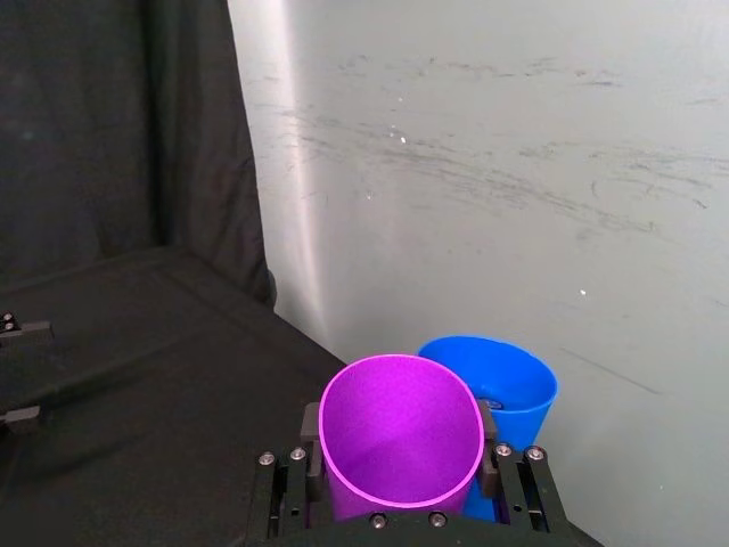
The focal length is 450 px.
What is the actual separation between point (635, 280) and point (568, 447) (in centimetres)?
28.0

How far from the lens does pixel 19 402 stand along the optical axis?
445 millimetres

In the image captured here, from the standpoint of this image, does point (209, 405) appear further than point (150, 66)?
No

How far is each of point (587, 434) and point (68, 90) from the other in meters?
0.884

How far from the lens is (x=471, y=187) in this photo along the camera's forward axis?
0.632m

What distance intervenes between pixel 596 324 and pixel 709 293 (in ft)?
0.416

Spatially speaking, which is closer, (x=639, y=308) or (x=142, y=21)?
(x=639, y=308)

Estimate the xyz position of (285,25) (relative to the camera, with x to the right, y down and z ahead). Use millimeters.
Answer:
(-150, -476, 853)

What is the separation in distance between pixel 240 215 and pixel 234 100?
208 millimetres

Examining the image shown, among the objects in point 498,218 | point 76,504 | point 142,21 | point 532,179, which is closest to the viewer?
point 76,504

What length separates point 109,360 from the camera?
19.92 inches

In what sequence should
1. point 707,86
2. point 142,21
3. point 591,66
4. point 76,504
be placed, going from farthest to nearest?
point 142,21
point 591,66
point 707,86
point 76,504

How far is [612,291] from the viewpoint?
20.43 inches

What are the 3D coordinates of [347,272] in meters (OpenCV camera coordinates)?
(-0.033, -0.003, 0.953)

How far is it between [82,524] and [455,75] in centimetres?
62.0

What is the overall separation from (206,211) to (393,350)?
456 mm

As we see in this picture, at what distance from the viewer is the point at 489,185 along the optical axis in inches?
23.90

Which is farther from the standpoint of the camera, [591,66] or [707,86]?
[591,66]

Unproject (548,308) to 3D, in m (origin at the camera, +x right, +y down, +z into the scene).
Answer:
(0.245, 0.045, 0.593)

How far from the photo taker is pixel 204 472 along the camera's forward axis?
0.370 metres

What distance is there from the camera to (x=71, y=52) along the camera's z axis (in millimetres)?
635

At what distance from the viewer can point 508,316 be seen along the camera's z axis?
0.651m

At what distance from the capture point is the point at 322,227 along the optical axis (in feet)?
3.196
